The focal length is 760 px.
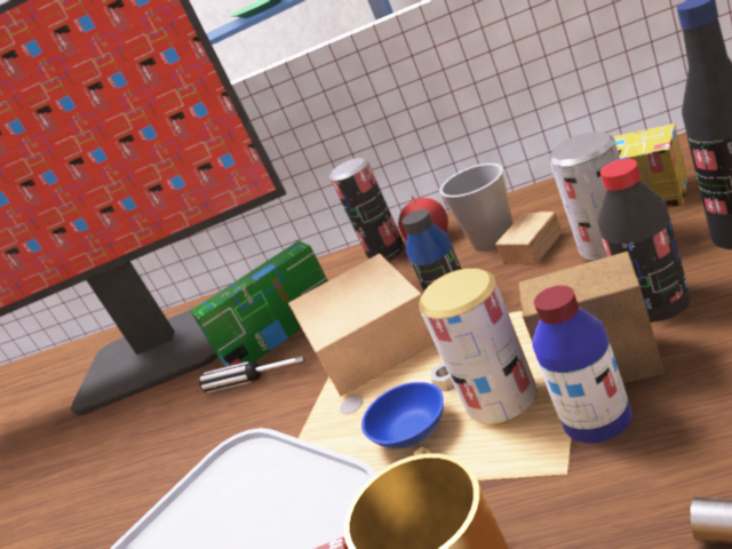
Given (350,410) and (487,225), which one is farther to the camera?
(487,225)

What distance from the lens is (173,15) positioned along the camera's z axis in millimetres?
847

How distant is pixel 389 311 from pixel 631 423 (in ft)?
0.866

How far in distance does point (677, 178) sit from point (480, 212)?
214mm

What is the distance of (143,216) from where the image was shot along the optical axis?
3.115 ft

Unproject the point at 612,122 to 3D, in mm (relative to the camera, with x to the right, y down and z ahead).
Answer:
(368, -226, 1127)

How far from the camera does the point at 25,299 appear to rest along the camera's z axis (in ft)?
3.250

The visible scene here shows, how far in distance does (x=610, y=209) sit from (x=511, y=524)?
0.273 meters

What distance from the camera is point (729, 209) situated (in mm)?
695

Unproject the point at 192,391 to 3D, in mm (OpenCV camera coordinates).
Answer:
(-209, 141, 914)

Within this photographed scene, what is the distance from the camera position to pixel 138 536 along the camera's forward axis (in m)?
0.708

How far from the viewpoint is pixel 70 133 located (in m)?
0.899

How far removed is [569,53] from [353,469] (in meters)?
0.710

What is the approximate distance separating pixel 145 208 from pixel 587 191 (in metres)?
0.531

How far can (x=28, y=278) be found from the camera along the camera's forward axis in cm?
97.7

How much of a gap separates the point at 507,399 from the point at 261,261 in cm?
74.7

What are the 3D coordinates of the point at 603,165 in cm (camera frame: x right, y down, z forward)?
(23.0, -10.6, 73.3)

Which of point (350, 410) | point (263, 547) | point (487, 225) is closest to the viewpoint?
point (263, 547)

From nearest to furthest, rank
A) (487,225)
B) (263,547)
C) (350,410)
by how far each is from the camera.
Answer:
(263,547), (350,410), (487,225)

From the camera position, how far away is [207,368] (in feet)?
3.115

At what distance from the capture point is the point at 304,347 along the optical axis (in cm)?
89.5
